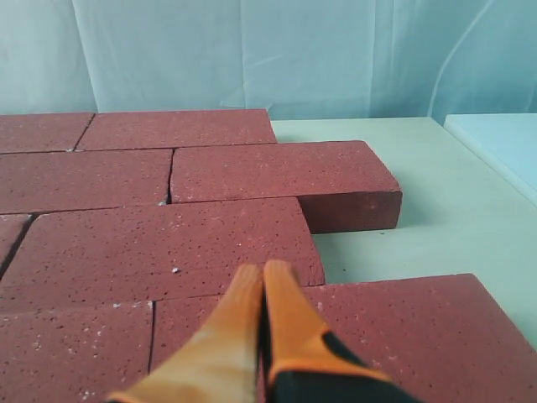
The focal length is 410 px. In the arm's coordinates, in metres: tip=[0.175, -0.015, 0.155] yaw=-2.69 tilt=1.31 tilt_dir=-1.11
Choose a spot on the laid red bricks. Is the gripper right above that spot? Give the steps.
Laid red bricks: pixel (168, 243)
Going straight down, the gripper lands: below the picture
Error right in the picture ≈ -0.081 m
Error up in the picture ≈ 0.173 m
Picture right, in the arm's axes = (cos(yaw), sin(yaw)) = (cos(-2.69), sin(-2.69)) = (-0.900, -0.436)
Picture up, in the arm's axes = (-sin(yaw), cos(yaw)) = (0.436, -0.900)
Move = error right * picture right + error up * picture up = -0.081 * (-0.900, -0.436) + 0.173 * (0.436, -0.900) = (0.148, -0.120) m
New position = tip + move = (0.175, -0.015) + (0.148, -0.120) = (0.323, -0.135) m
Length of the move = sqrt(0.148^2 + (-0.120)^2) = 0.191 m
Lined up (within 0.02 m)? 0.191 >= 0.02, so no
